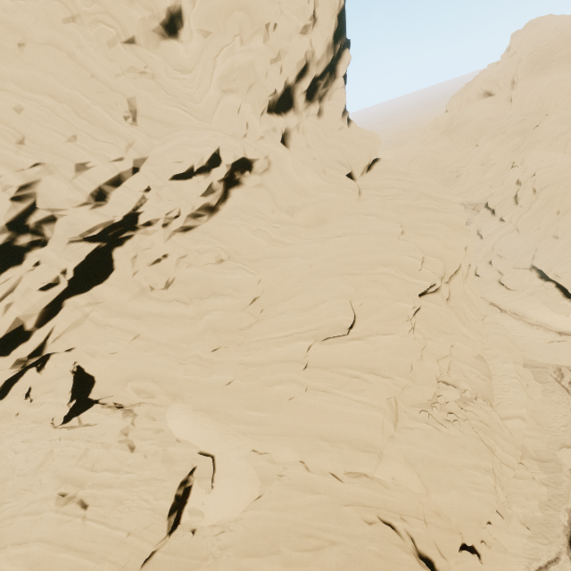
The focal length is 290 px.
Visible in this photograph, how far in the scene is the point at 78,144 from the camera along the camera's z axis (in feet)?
57.8

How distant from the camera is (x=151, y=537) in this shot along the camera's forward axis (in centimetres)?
1341

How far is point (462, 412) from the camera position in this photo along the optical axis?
740 inches

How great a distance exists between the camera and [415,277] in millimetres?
19625

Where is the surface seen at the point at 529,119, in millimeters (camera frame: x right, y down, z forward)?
(50480, -34238, 59062)

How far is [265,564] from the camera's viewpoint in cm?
1284

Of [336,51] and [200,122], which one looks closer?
[200,122]

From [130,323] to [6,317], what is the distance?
6.54 m

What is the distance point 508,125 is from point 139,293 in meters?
79.2

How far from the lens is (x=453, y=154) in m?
67.8

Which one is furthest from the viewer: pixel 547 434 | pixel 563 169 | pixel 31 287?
pixel 563 169

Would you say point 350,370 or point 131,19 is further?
point 131,19

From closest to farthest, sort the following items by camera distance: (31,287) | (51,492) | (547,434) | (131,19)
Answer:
1. (51,492)
2. (31,287)
3. (131,19)
4. (547,434)

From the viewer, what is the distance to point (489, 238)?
43.1m

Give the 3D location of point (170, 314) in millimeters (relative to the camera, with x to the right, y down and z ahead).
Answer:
(-8238, 2084, 20516)

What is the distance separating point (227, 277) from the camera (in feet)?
67.1

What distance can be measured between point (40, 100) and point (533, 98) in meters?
87.7

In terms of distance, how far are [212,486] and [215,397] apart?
15.0ft

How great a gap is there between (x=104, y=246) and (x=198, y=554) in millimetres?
17799

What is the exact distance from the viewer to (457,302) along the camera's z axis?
23531 mm

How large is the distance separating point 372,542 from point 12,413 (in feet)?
74.7

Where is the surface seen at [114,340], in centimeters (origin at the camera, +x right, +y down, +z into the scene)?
(-1141, 366, 1906)
